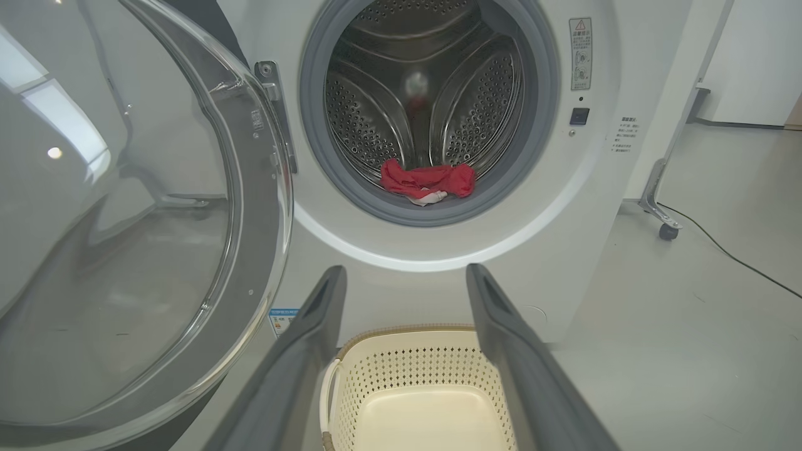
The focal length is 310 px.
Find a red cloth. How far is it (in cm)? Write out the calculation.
Pixel: (447, 179)
Edge pixels: (381, 176), (474, 183)
Span in the image = √((474 - 381)² + (183 - 176)²) = 93 px
Actual span ≈ 14.6 cm
Depth = focal length × actual span / span in the image = 310 × 14.6 / 93 = 48.7 cm
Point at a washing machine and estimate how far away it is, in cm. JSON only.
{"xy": [221, 110], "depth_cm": 24.1}
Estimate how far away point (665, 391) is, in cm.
51.9
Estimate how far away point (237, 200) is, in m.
0.289
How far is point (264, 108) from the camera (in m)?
0.227
